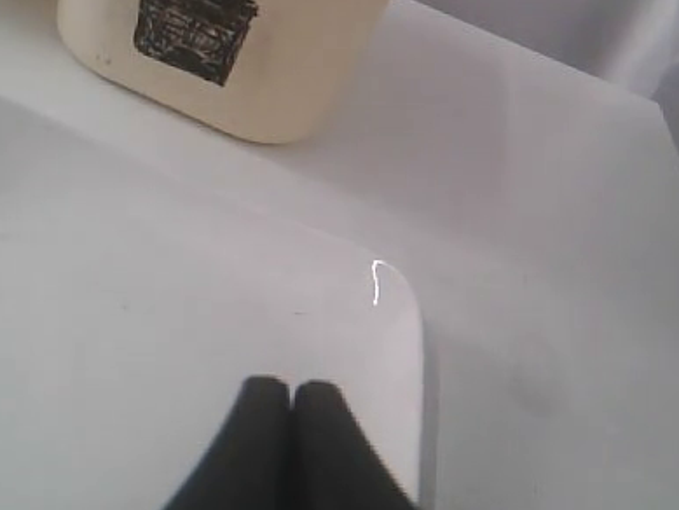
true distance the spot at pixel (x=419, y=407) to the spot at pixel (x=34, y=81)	25.8 cm.
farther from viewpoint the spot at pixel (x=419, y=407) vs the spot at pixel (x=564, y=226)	The spot at pixel (x=564, y=226).
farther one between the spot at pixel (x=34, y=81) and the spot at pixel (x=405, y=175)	The spot at pixel (x=405, y=175).
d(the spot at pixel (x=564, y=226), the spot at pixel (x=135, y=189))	26.9 cm.
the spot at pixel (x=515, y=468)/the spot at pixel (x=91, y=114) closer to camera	The spot at pixel (x=515, y=468).
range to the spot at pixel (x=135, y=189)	39.8 cm.
